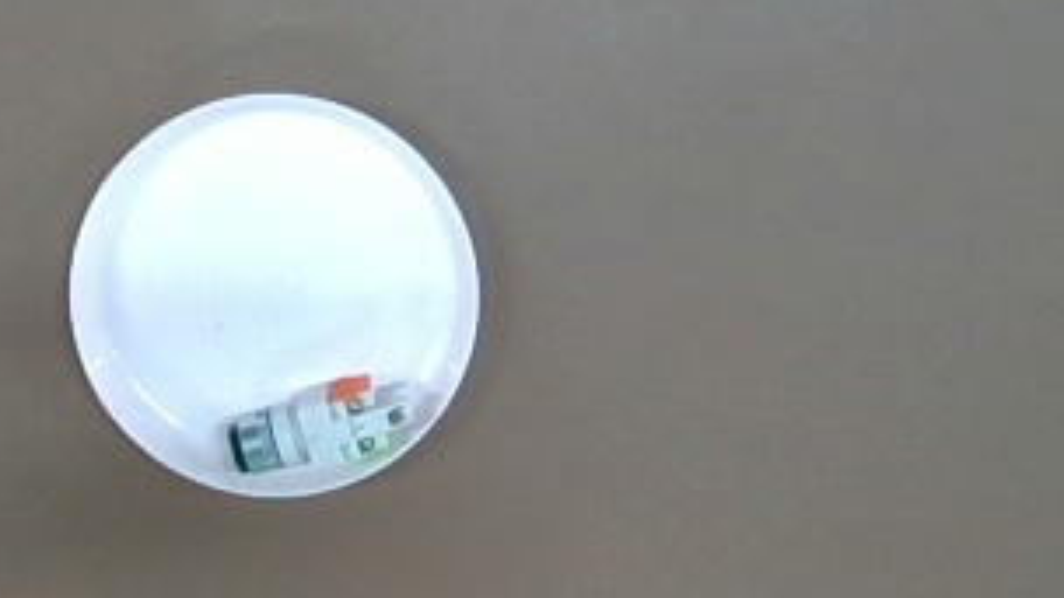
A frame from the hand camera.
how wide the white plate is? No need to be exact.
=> 7 inches
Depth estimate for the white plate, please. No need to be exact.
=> 24 inches
